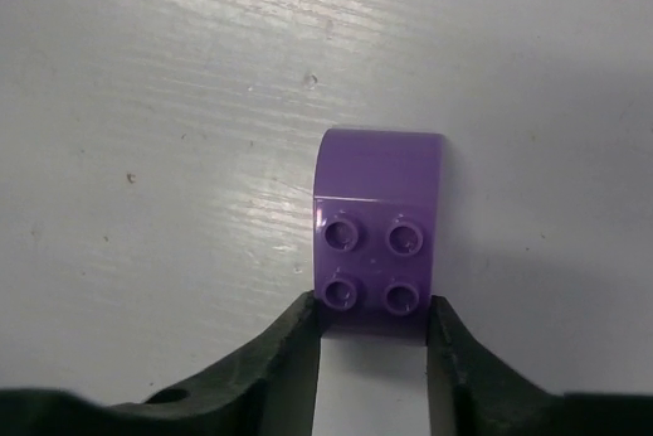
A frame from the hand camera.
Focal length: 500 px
* **the purple brick located at <375, 194> width estimate:** 3 cm
* **real length of the purple brick located at <375, 194>:** 6 cm
* **viewer distance to the purple brick located at <375, 194>:** 13 cm
